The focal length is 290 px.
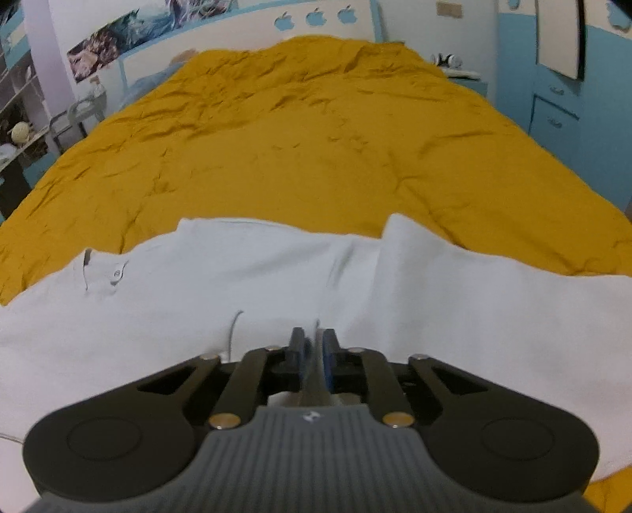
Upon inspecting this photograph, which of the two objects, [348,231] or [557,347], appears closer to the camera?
[557,347]

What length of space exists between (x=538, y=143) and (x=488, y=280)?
1673 mm

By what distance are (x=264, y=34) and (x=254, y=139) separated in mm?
1292

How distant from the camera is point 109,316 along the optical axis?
219 mm

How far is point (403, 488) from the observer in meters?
0.039

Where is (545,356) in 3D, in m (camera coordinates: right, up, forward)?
(0.143, -0.056, 0.134)

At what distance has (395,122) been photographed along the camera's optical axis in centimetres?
43.9

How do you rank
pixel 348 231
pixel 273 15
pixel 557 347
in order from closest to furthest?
pixel 557 347
pixel 348 231
pixel 273 15

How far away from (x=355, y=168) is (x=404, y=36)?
1552mm

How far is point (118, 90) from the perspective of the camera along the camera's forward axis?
1383 millimetres

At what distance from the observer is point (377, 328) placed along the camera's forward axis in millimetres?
144

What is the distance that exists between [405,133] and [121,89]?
1960 mm

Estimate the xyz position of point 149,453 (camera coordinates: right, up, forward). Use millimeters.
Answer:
(-32, -37, 43)

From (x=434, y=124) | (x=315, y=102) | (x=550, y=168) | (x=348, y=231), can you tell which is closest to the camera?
(x=348, y=231)

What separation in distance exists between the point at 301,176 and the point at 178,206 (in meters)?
0.159

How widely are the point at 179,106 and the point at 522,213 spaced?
117.2cm

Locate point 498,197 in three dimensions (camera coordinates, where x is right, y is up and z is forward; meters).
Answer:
(0.189, 0.070, 0.254)

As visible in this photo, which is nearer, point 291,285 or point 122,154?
point 291,285

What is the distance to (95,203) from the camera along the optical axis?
45.1 centimetres

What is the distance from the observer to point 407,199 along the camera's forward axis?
0.884ft

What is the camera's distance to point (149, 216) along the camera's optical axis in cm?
34.4

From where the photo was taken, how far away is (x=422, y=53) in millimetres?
1293

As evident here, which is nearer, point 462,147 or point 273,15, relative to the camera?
point 462,147
